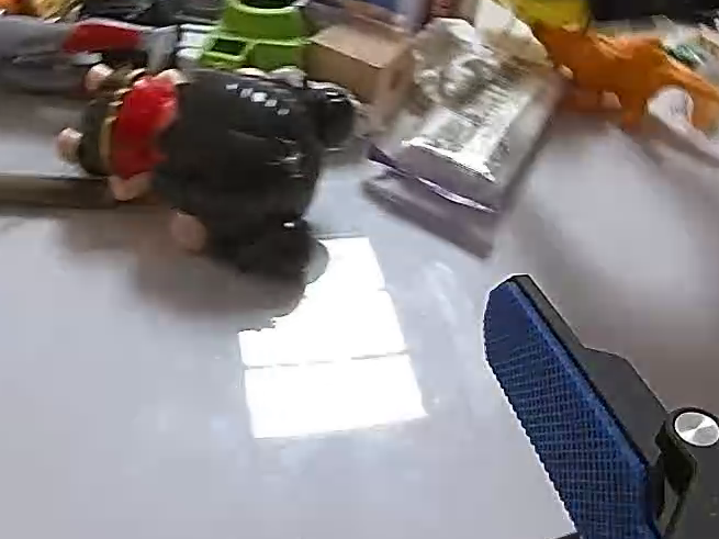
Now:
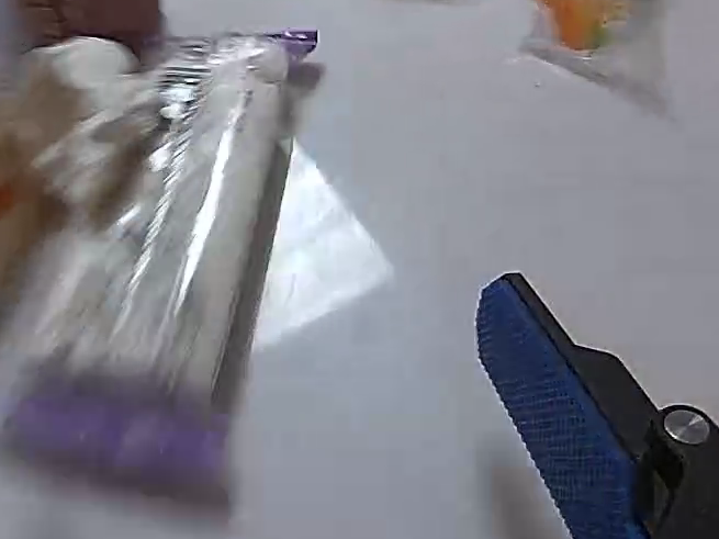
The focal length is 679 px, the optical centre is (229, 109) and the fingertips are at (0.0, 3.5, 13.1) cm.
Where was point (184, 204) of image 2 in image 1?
[504, 116]
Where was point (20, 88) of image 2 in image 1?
[423, 32]
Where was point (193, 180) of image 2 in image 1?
[512, 106]
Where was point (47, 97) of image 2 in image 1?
[440, 41]
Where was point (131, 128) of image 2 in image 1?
[482, 73]
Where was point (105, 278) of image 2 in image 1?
[460, 126]
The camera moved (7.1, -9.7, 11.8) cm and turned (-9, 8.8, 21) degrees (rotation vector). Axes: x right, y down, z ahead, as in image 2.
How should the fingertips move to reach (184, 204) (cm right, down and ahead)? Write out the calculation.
In image 1: (504, 116)
Lens distortion: noticeable, but triangulation still works here
Without the rotation = (504, 116) rotated by (9, -8.8, -21) degrees = (361, -65)
Disparity in y = -65 − 204 = -269 px
Pixels from centre = -65 − 109 = -174 px
Depth = (focal length × move down − pixels from centre × move ahead) ÷ disparity = (679 × (-9.7) − (-174) × 11.8) ÷ (-269) = (-6586.3 − (-2053.2)) ÷ (-269) = -4533.1 ÷ (-269) = 16.9 cm
Right of the camera = (x − centre x) × depth ÷ focal length = (184 − 229) × 16.9 ÷ 679 = -1.1 cm
Down from the camera = (y − centre y) × depth ÷ focal length = (204 − 109) × 16.9 ÷ 679 = 2.4 cm
Offset = (right, down, depth) − fingertips = (-1.1, 2.4, 16.9) − (0.0, 3.5, 13.1) = (-1.1, -1.1, 3.8) cm
Between the fingers? no
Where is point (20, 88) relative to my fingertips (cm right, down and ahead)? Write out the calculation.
In image 1: (423, 32)
Lens distortion: small
Without the rotation = (423, 32) rotated by (9, -8.8, -21) degrees = (261, -120)
Disparity in x = 261 − 20 = 241 px
Pixels from centre = 261 − 229 = 32 px
Depth = (focal length × move right − pixels from centre × move ahead) ÷ disparity = (679 × 7.1 − 32 × 11.8) ÷ 241 = (4820.9 − 377.6) ÷ 241 = 4443.3 ÷ 241 = 18.4 cm
Right of the camera ≈ -5.9 cm
Down from the camera ≈ -0.6 cm
Offset = (right, down, depth) − fingertips = (-5.9, -0.6, 18.4) − (0.0, 3.5, 13.1) = (-5.9, -4.1, 5.3) cm
Between the fingers? no
